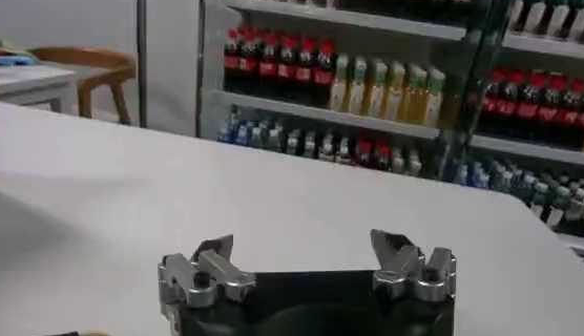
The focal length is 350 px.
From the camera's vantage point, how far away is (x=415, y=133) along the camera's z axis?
1305 mm

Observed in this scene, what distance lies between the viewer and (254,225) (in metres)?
0.428

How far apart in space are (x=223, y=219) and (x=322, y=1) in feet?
3.522

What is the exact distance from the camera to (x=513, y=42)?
1.102 m

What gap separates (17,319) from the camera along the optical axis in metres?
0.266

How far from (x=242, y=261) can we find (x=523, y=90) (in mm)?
1287

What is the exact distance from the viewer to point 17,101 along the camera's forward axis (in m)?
0.935

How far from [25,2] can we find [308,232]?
2.442 meters

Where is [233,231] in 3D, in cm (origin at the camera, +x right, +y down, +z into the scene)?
(-6.9, 7.5, 41.0)

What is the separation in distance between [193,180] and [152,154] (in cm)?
11.7

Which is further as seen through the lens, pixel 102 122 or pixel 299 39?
pixel 299 39

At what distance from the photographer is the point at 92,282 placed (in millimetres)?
309

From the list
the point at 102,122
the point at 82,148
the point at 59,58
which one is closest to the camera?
the point at 82,148

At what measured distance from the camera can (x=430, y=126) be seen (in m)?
1.304

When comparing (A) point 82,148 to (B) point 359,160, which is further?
(B) point 359,160

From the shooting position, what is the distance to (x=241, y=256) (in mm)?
370

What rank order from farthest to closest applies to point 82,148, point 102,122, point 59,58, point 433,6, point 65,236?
1. point 59,58
2. point 433,6
3. point 102,122
4. point 82,148
5. point 65,236

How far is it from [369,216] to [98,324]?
34.0cm

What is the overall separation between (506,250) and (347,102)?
3.133ft

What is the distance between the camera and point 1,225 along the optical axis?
0.367 metres

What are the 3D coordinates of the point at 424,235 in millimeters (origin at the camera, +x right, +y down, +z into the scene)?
(176, 90, 458)

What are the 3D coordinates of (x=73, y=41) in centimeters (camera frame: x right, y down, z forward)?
(-128.2, -73.9, 203.1)

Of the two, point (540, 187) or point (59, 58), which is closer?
point (540, 187)
